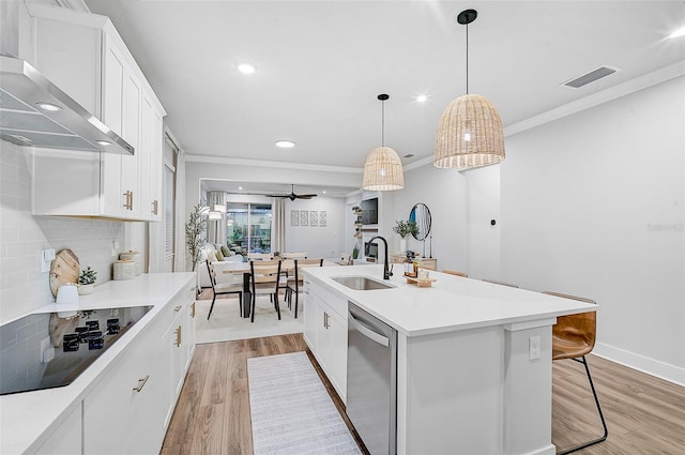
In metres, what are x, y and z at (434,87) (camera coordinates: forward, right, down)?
(3.07, 0.90, -1.38)

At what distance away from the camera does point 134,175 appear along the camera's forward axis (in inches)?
85.3

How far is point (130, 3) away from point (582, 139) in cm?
423

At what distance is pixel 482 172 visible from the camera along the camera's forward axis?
473 centimetres

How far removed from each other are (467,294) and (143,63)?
3.20m

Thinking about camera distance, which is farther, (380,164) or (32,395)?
(380,164)

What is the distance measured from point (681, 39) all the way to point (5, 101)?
401 centimetres

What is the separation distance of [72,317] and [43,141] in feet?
2.83

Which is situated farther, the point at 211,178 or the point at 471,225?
the point at 211,178

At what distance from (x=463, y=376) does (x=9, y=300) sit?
219cm

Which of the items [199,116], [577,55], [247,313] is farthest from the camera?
[247,313]

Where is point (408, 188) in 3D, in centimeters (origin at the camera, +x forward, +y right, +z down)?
(677, 143, -84)

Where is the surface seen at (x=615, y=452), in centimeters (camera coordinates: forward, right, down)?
(185, 162, 133)

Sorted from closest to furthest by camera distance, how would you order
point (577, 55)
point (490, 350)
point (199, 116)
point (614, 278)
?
point (490, 350)
point (577, 55)
point (614, 278)
point (199, 116)

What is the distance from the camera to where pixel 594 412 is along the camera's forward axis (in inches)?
88.0

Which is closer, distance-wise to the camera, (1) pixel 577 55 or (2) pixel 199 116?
(1) pixel 577 55

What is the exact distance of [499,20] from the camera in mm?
2090

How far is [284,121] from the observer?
4059 mm

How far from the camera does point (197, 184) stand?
235 inches

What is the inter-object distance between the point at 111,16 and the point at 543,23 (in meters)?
2.89

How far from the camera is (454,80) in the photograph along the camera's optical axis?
2.93 meters

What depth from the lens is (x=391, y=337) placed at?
153 centimetres

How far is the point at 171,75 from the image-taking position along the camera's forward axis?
9.40 ft
